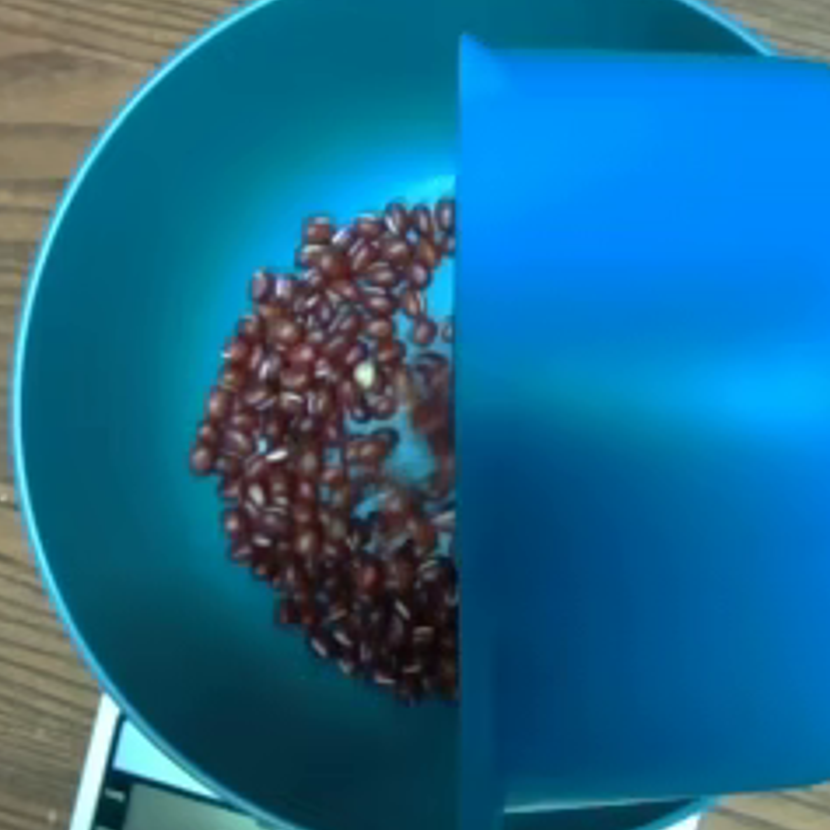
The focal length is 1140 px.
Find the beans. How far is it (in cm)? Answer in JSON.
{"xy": [316, 422], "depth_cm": 25.3}
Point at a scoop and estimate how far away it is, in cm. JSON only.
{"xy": [712, 422], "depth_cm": 8.8}
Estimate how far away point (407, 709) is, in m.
0.241
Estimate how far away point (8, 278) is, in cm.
30.7
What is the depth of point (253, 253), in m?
0.256
